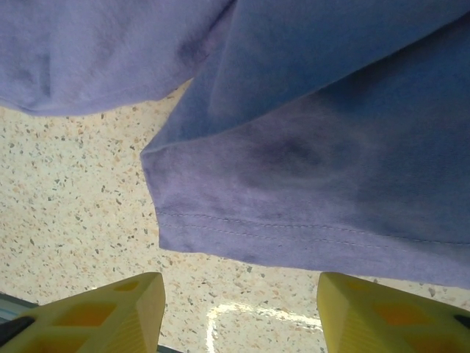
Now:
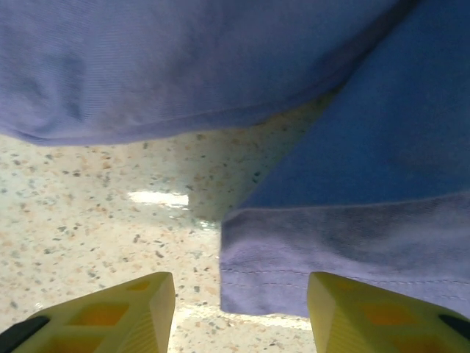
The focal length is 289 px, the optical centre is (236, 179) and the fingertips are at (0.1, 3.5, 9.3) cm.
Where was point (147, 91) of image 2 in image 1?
[86, 75]
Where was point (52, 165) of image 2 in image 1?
[48, 132]
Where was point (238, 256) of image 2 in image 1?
[166, 202]
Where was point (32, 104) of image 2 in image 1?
[26, 87]
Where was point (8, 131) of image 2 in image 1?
[14, 106]
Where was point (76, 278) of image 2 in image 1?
[68, 221]
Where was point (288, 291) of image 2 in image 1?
[205, 233]
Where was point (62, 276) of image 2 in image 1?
[59, 219]
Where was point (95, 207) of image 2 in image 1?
[75, 163]
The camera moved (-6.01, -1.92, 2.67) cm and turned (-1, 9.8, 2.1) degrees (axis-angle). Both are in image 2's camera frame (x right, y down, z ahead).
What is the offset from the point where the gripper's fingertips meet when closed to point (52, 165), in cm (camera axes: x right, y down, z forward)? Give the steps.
In image 1: (48, 132)
Lens distortion: small
Without the rotation = (48, 132) rotated by (1, -9.8, -2.1) degrees = (-35, 129)
Disparity in x = -35 - 52 = -87 px
Pixels from centre = -35 - 236 = -271 px
Depth = (focal length * move right - pixels from centre * move ahead) / disparity = (289 * (-6.01) - (-271) * 2.67) / (-87) = (-1736.89 - (-723.57)) / (-87) = -1013.32 / (-87) = 11.6 cm
Right of the camera = (x - centre x) * depth / focal length = (52 - 236) * 11.6 / 289 = -7.4 cm
Down from the camera = (y - centre y) * depth / focal length = (165 - 179) * 11.6 / 289 = -0.6 cm
Offset = (right, down, depth) - fingertips = (-7.4, -0.6, 11.6) - (0.1, 3.5, 9.3) = (-7.5, -4.1, 2.3) cm
Between the fingers? no
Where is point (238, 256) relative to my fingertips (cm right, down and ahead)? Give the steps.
In image 1: (166, 202)
Lens distortion: small
Without the rotation = (166, 202) rotated by (1, -9.8, -2.1) degrees = (112, 202)
Disparity in x = 112 - 238 = -126 px
Pixels from centre = 112 - 236 = -124 px
Depth = (focal length * move right - pixels from centre * move ahead) / disparity = (289 * (-6.01) - (-124) * 2.67) / (-126) = (-1736.89 - (-331.08)) / (-126) = -1405.81 / (-126) = 11.2 cm
Right of the camera = (x - centre x) * depth / focal length = (238 - 236) * 11.2 / 289 = 0.1 cm
Down from the camera = (y - centre y) * depth / focal length = (256 - 179) * 11.2 / 289 = 3.0 cm
Offset = (right, down, depth) - fingertips = (0.1, 3.0, 11.2) - (0.1, 3.5, 9.3) = (0.0, -0.5, 1.9) cm
Between the fingers? no
